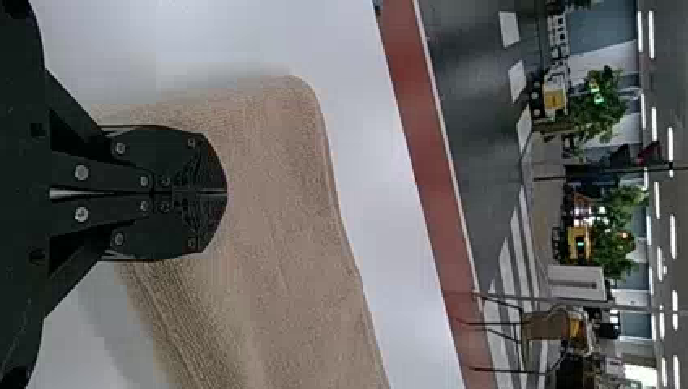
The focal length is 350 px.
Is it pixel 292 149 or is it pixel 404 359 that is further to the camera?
pixel 404 359

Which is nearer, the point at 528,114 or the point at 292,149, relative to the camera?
the point at 292,149

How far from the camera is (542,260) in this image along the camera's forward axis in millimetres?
7206

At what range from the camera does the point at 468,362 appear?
3.099m

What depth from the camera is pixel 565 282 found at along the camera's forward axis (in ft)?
22.157

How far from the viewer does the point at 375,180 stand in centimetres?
40.3

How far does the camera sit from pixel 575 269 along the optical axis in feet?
22.026

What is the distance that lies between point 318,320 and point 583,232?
971.6 centimetres

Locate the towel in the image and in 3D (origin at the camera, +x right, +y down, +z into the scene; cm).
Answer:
(268,201), at (-5.3, 0.6, 24.9)

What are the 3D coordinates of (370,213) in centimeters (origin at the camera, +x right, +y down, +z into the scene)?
(2.9, 2.2, 38.8)

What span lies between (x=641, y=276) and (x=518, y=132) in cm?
746.5

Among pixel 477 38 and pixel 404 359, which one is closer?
pixel 404 359

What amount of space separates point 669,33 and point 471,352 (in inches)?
371.86

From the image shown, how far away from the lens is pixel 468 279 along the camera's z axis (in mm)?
3294

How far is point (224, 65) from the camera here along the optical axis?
0.818ft

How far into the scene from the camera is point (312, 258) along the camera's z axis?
279mm

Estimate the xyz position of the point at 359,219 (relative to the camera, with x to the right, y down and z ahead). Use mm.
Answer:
(16, 28, 369)

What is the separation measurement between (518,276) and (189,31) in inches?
229.61
